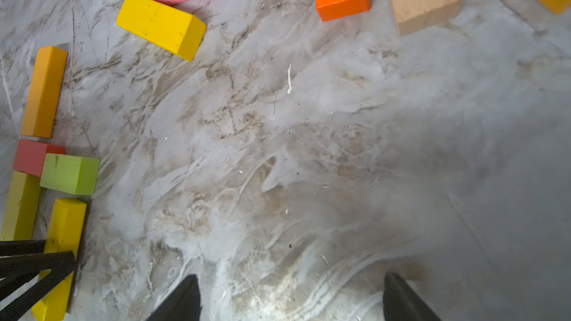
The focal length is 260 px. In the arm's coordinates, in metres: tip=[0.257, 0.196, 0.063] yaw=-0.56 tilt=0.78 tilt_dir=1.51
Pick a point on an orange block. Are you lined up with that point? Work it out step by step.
Orange block: at (44, 91)
Where the gripper would land if it went straight down: (333, 259)
Gap right in the image ≈ -0.297 m
Gap up in the image ≈ 0.128 m
Image right, in the arm's axes = (cos(yaw), sin(yaw)) = (cos(-0.56), sin(-0.56)) = (0.847, -0.531)
Image up, in the arm's axes = (-sin(yaw), cos(yaw)) = (0.531, 0.847)
Move = gap right · image right + gap up · image up = -0.297 · (0.847, -0.531) + 0.128 · (0.531, 0.847) = (-0.184, 0.266) m
Goal = tip + move = (0.257, 0.196) + (-0.184, 0.266) = (0.073, 0.462) m
Distance to move = √((-0.184)² + 0.266²) = 0.323 m
Lined up (within 0.02 m)? 0.323 ≥ 0.02, so no
